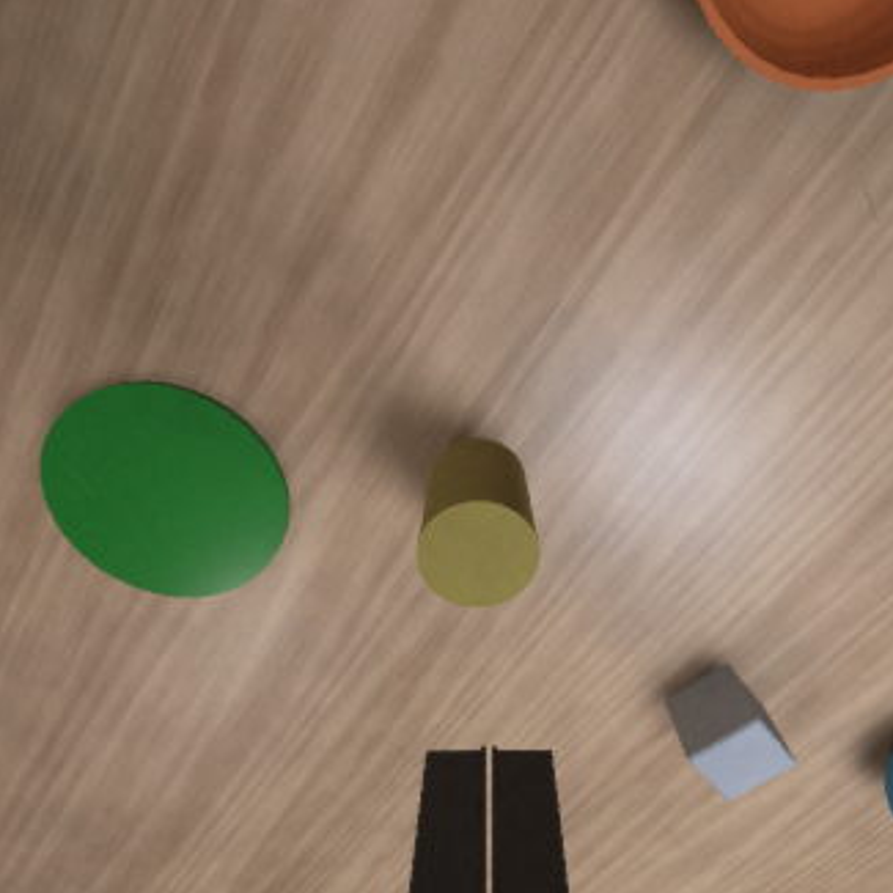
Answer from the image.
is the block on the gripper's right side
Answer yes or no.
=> yes
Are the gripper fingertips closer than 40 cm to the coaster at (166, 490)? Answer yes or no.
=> yes
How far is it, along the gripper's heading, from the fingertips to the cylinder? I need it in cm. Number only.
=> 7.4
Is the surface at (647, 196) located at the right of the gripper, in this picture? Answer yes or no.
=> yes
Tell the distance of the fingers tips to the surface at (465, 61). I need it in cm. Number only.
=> 19.8
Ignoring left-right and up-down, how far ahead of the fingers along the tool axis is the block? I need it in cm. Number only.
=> 9.9
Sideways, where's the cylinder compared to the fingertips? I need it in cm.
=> left by 0.4
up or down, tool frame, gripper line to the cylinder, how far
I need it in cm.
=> up by 1.7
